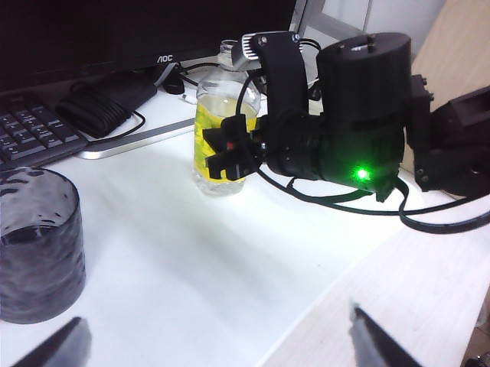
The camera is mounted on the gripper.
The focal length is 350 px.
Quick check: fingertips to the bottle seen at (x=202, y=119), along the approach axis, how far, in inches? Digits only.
10.6
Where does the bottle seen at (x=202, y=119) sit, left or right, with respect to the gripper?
left
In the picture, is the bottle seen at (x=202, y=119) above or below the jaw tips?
above
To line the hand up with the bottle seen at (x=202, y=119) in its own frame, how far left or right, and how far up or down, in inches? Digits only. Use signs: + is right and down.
[-1.7, 1.3]
